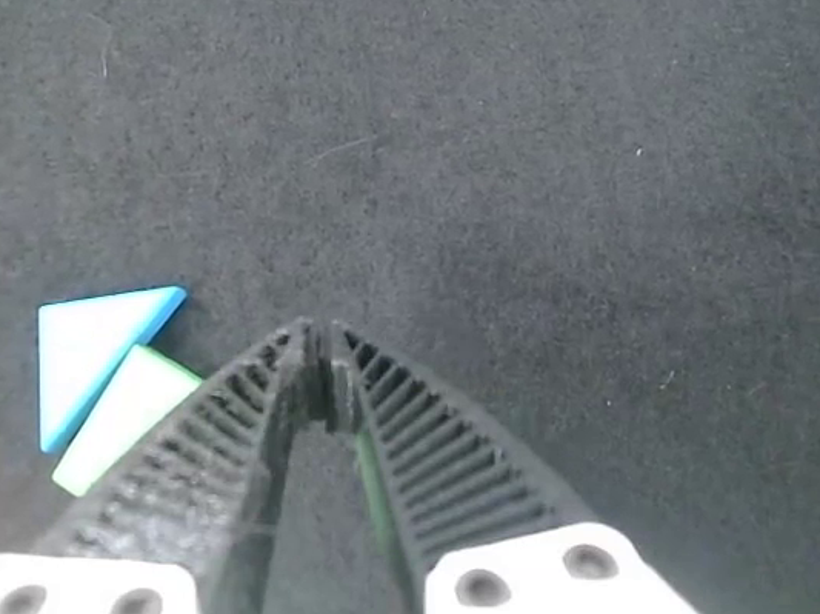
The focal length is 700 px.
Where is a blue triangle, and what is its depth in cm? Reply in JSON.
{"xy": [86, 336], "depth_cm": 16.7}
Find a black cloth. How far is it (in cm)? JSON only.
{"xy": [545, 137], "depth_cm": 17.5}
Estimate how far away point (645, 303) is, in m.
0.17
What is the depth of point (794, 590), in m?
0.15
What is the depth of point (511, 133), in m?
0.18
